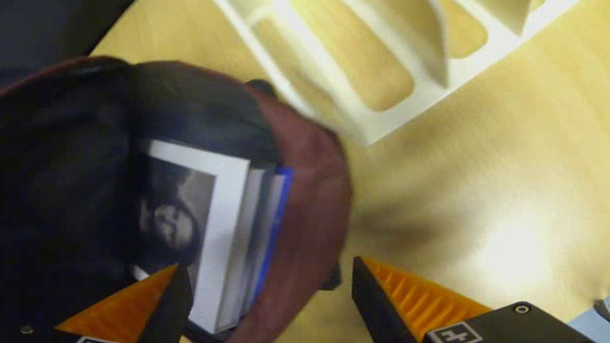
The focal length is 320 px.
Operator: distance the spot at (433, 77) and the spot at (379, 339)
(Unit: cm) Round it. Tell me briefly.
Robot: They're about 22 centimetres apart.
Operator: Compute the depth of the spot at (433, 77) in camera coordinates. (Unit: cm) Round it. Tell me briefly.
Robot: It's roughly 24 centimetres from the lens.
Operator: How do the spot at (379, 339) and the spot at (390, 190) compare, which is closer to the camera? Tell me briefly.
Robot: The spot at (379, 339) sits closer.
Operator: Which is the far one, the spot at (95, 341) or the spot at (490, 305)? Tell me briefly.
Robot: The spot at (490, 305), it's more distant.
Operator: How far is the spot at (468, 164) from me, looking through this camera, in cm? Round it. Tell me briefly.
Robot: Around 25 centimetres.
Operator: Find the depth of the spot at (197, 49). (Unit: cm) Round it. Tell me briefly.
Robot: Roughly 34 centimetres from the viewpoint.
